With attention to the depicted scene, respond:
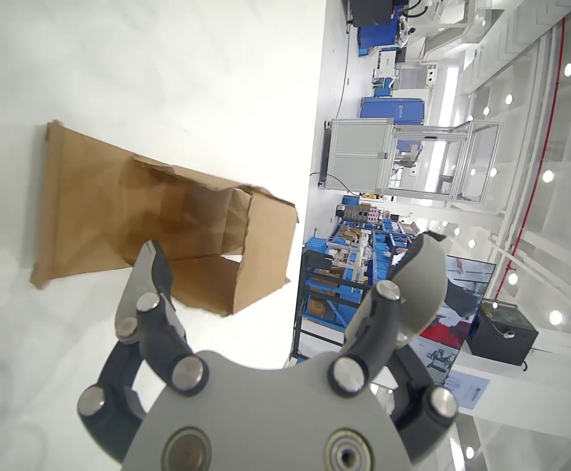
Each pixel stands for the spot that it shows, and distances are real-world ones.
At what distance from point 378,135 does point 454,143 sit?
1.34m

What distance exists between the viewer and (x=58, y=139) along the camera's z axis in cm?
11.5

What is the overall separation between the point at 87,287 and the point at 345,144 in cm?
328.4

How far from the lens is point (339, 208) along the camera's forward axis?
5747mm

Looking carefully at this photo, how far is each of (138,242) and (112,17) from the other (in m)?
0.15

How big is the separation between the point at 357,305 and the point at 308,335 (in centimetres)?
102.8

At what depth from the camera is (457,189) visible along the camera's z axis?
2877mm

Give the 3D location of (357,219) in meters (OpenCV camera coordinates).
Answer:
(2.258, -0.232, 6.040)

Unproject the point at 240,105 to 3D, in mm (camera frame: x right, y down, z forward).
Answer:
(-43, -144, 251)

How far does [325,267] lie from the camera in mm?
2461

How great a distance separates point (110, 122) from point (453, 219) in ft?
23.14

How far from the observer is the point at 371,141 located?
2.84 m

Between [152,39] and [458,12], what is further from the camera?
[458,12]

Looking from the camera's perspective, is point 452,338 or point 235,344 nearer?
point 235,344

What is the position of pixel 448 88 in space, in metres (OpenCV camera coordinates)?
(5.018, -4.071, 5.846)

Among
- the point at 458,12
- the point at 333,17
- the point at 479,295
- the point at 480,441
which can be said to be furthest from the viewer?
the point at 458,12

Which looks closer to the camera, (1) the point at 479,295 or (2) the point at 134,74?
(2) the point at 134,74

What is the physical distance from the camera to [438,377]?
2.21m

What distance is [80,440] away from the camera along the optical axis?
0.15 metres

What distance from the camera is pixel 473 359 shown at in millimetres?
2292

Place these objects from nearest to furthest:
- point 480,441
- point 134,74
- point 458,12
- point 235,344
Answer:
point 134,74
point 235,344
point 480,441
point 458,12

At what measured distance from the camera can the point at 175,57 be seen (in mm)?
170

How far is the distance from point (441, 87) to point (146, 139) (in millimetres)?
8615
